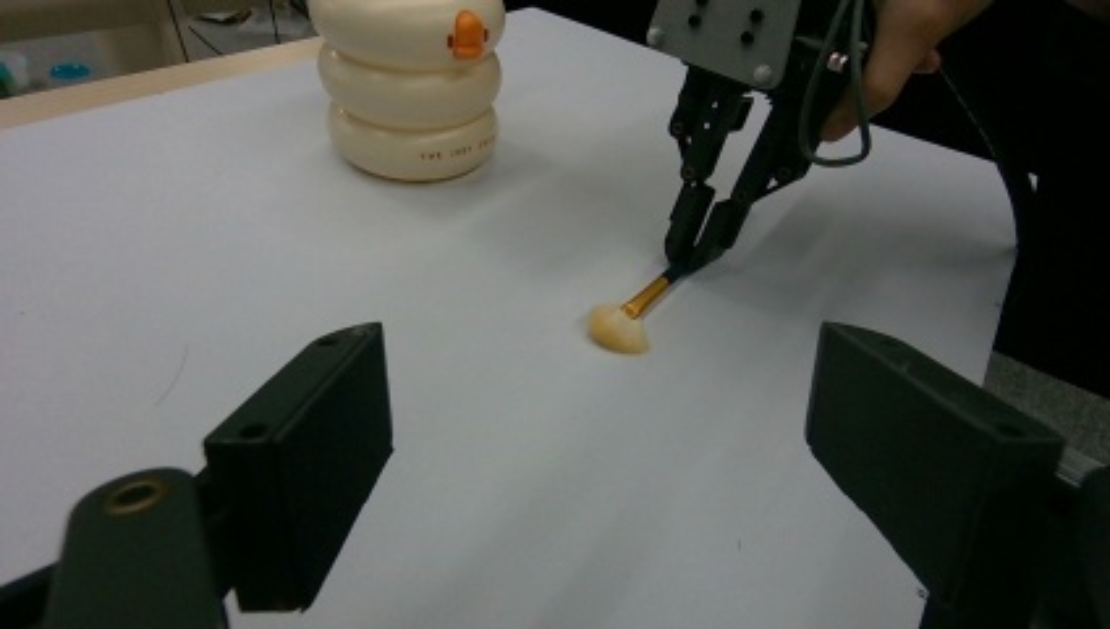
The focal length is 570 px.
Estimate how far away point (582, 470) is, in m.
0.209
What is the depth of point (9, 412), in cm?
19.7
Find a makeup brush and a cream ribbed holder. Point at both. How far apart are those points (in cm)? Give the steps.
Makeup brush: pixel (619, 334), depth ≈ 25.6 cm
Cream ribbed holder: pixel (409, 66), depth ≈ 28.5 cm
Gap across the image ≈ 16.8 cm
Depth gap = 28.5 - 25.6 = 2.9 cm
Straight-line distance = sqrt(gap across the image^2 + depth gap^2) = sqrt(16.8^2 + 2.9^2) = 17.0 cm
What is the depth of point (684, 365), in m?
0.254
